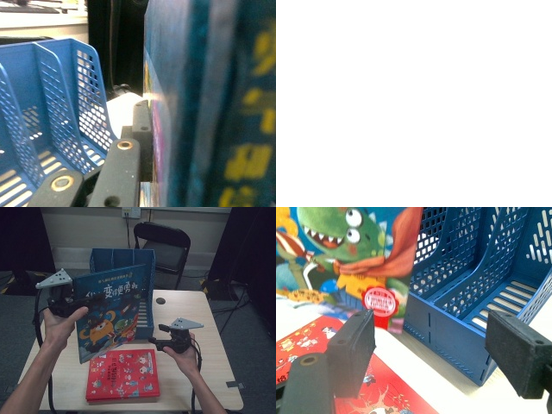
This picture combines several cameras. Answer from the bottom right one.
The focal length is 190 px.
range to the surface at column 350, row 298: 7 inches
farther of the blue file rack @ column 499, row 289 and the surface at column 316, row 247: The blue file rack @ column 499, row 289
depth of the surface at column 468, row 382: 9 inches
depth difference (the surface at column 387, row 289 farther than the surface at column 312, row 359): 4 inches
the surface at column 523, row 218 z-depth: 12 inches
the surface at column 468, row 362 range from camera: 9 inches
